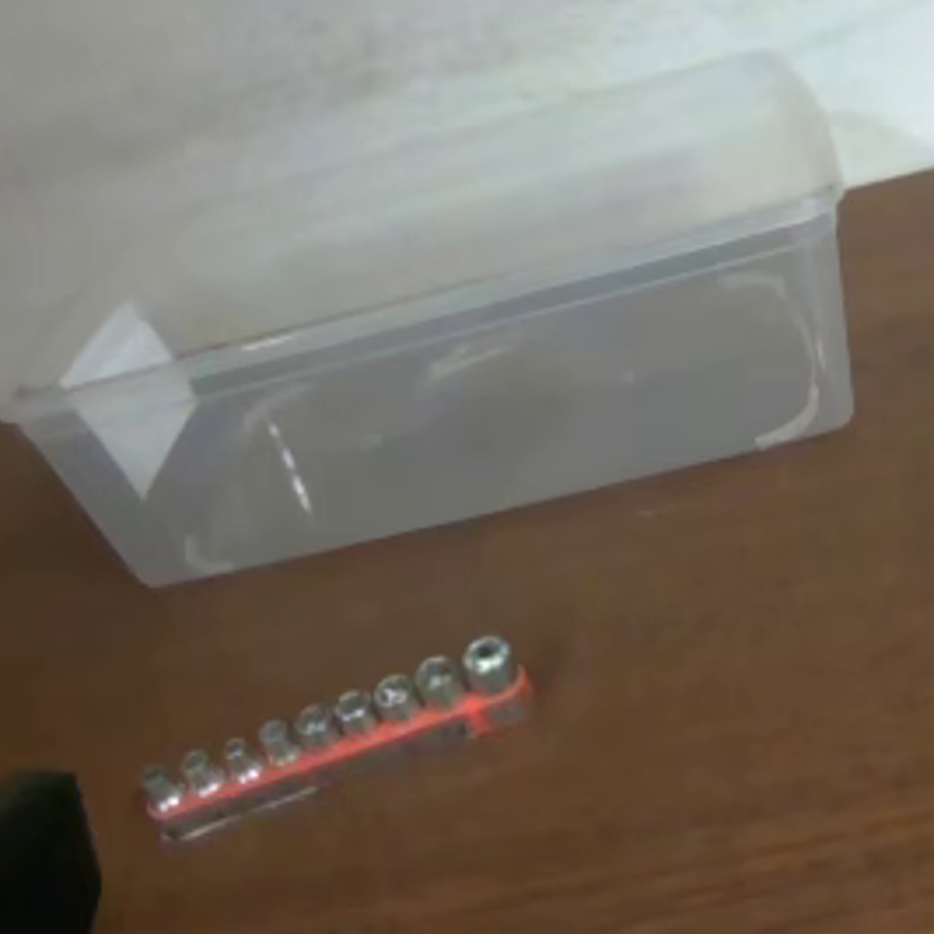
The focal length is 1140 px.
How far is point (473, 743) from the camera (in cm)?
34.5
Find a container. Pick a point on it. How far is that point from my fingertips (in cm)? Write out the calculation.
Where the fingertips would meet: at (625, 823), depth ~ 9.5 cm
Container: at (498, 320), depth ~ 38.8 cm
Forward = object depth - fingertip depth = 38.8 - 9.5 = 29.3 cm
Right of the fingertips ~ -4.6 cm
Down from the fingertips ~ -6.8 cm
Total distance = sqrt(forward**2 + right**2 + down**2) = sqrt(29.3**2 + (-4.6)**2 + (-6.8)**2) = 30.4 cm
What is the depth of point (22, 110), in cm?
59.9
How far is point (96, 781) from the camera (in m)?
0.38
